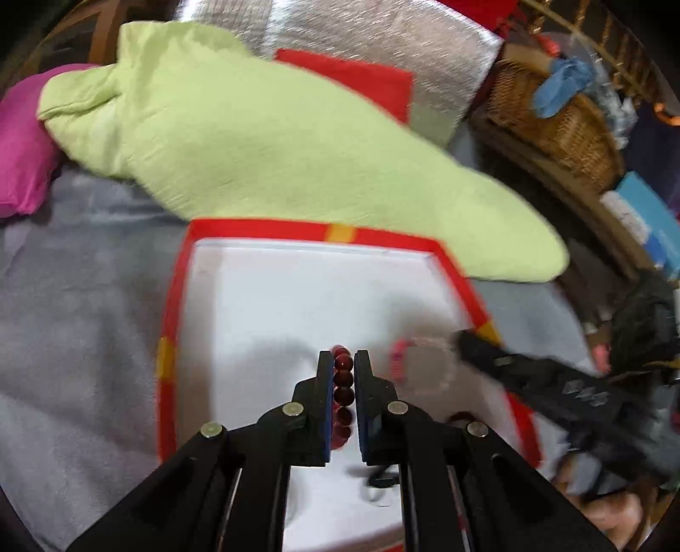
[request] Given 200 mm, is point (321, 410) nearer the camera than that?
[reply] Yes
[request] Range to point (500, 381), in mm?
[reply] 129 mm
[request] I'd like the distance from the camera to point (360, 99). I need it in mm.
[reply] 240 mm
[request] Not the pixel distance, the real one: how far is point (500, 381) from point (218, 398), in mm?
[reply] 174 mm
[request] hey which is further back, point (500, 300) or point (218, 398)
[reply] Point (500, 300)
[request] depth of point (282, 86)
I need it in mm.
[reply] 184 mm
[request] From the camera, how far is point (371, 224), in mm?
[reply] 266 mm
[request] Measure point (321, 410) to point (282, 86), straight line. I need it in mm.
[reply] 258 mm
